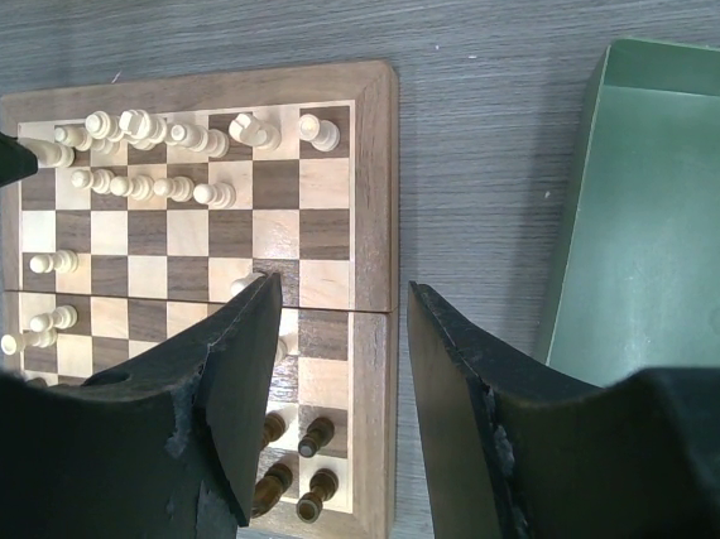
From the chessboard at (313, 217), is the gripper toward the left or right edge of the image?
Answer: right
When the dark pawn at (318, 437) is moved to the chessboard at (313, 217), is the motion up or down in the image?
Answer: up
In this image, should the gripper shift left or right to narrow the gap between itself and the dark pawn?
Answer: left
